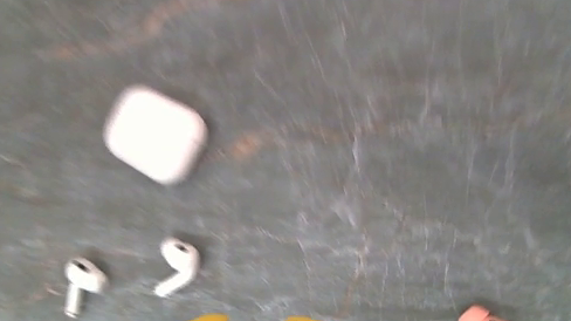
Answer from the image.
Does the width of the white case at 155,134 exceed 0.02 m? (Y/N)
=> Y
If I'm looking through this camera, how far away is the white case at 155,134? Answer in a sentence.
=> The estimated depth of the white case at 155,134 from the camera is 254 mm.
